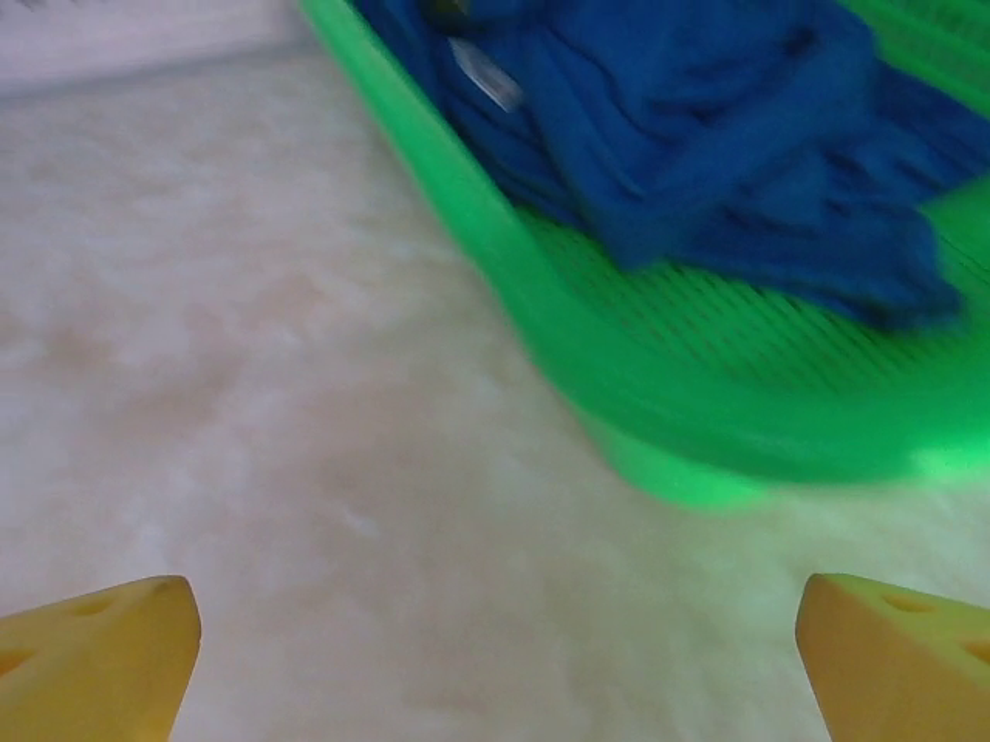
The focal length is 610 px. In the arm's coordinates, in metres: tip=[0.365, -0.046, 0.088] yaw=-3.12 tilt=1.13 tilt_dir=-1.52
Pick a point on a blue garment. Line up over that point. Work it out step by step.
Blue garment: at (726, 139)
Spot straight below the gripper: (519, 707)
Gap right in the picture ≈ 0.086 m
Gap up in the picture ≈ 0.181 m
Picture right, in the arm's axes = (cos(yaw), sin(yaw)) = (cos(-3.12), sin(-3.12)) = (-1.000, -0.022)
Picture up, in the arm's axes = (-sin(yaw), cos(yaw)) = (0.022, -1.000)
Move = gap right × picture right + gap up × picture up = 0.086 × (-1.000, -0.022) + 0.181 × (0.022, -1.000) = (-0.082, -0.183) m
New position = tip + move = (0.365, -0.046) + (-0.082, -0.183) = (0.283, -0.229) m
Distance to move = √((-0.082)² + (-0.183)²) = 0.201 m
Lined up before moving (within 0.02 m)? 0.201 ≥ 0.02, so no
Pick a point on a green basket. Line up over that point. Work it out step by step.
Green basket: at (619, 387)
Spot straight below the gripper: (519, 707)
Gap right in the picture ≈ 0.024 m
Gap up in the picture ≈ 0.040 m
Picture right, in the arm's axes = (cos(yaw), sin(yaw)) = (cos(-3.12), sin(-3.12)) = (-1.000, -0.022)
Picture up, in the arm's axes = (-sin(yaw), cos(yaw)) = (0.022, -1.000)
Move = gap right × picture right + gap up × picture up = 0.024 × (-1.000, -0.022) + 0.040 × (0.022, -1.000) = (-0.023, -0.041) m
New position = tip + move = (0.365, -0.046) + (-0.023, -0.041) = (0.342, -0.087) m
Distance to move = √((-0.023)² + (-0.041)²) = 0.047 m
Lined up before moving (within 0.02 m)? 0.047 ≥ 0.02, so no
